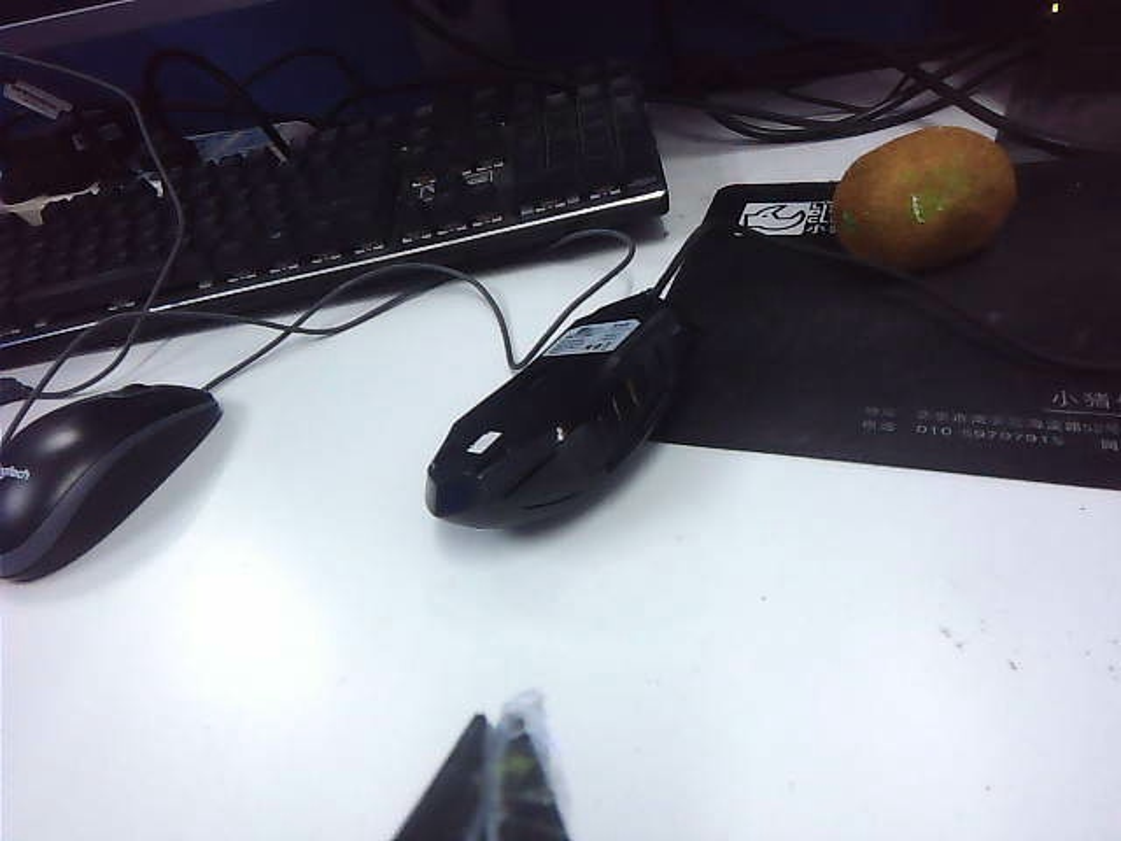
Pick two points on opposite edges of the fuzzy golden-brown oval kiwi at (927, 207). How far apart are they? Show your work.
True size ≈ 5.3 cm
Opposite edges: (900, 139), (949, 261)
Size in pixels = √((949 − 900)² + (261 − 139)²) = 131 px
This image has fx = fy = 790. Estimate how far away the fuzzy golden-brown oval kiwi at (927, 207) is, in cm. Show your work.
Depth = focal length × true size / size in pixels = 790 × 5.3 / 131 = 32.0 cm
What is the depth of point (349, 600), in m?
0.270
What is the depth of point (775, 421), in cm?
29.3
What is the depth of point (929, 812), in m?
0.186
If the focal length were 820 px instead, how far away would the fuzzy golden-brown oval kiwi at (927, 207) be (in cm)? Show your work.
Depth = focal length × true size / size in pixels = 820 × 5.3 / 131 = 33.2 cm
